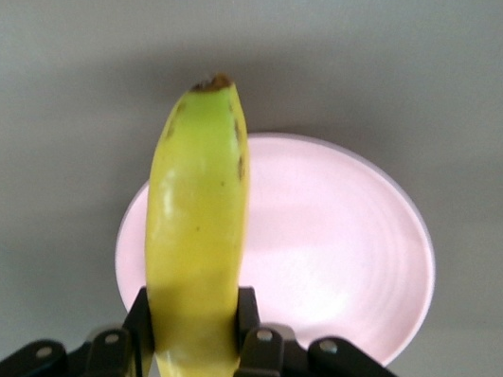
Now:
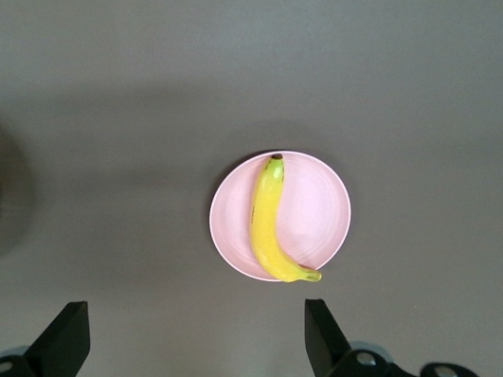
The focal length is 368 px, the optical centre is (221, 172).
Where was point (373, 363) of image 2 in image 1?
on the gripper
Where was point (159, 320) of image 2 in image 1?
out of view
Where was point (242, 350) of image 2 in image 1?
out of view
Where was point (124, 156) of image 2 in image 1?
out of view
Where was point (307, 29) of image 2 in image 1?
out of view
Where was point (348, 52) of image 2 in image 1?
out of view
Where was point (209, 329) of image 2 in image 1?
out of view
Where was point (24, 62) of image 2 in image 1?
out of view
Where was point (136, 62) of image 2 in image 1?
out of view
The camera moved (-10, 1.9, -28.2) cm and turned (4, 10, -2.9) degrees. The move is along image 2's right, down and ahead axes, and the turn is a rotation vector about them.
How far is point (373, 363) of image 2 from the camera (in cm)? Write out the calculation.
Same point in image 1: it moves with the camera, so can't triangulate
Depth by eye ≈ 10.1 cm
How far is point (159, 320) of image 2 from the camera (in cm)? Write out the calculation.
Same point in image 1: out of view, so can't triangulate
Depth by eye ≈ 58.3 cm
